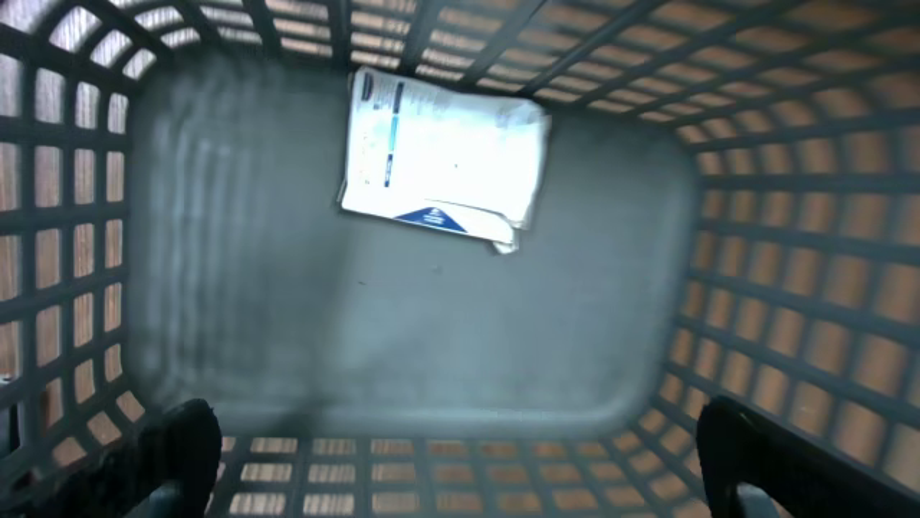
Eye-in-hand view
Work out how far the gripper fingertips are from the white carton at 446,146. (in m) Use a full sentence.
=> The gap between the jaw tips and the white carton at 446,146 is about 0.203 m.
